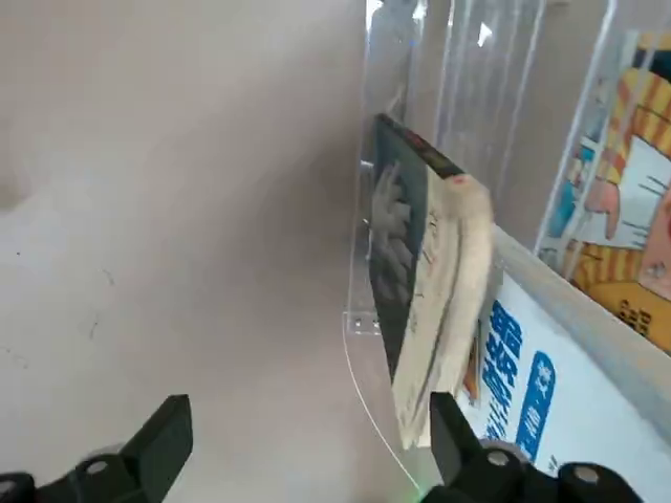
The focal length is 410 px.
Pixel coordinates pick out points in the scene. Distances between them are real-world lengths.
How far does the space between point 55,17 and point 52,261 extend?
0.243m

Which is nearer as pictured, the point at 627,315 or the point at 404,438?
the point at 627,315

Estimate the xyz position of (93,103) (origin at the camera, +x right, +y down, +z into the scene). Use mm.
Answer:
(-217, -134, 360)

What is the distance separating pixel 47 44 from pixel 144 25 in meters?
0.087

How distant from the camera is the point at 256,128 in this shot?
36.5cm

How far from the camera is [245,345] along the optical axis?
484 mm

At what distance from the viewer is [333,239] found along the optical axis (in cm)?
41.3

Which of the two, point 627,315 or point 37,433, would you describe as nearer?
point 627,315

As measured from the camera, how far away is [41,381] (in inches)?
20.75

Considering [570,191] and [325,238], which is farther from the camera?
[325,238]

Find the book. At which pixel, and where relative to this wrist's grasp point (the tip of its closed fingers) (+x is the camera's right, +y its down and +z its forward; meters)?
(412, 274), offset (0.055, -0.042, 0.096)

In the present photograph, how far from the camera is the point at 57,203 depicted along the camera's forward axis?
407mm

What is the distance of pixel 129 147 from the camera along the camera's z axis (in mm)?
377

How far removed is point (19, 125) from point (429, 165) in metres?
0.383

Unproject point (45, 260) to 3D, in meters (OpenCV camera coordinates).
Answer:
(-0.318, 0.008, 0.439)

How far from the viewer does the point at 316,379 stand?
0.505 meters

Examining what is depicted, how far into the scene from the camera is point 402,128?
0.296 meters

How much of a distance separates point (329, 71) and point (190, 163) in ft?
0.509

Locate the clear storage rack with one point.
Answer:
(478, 74)
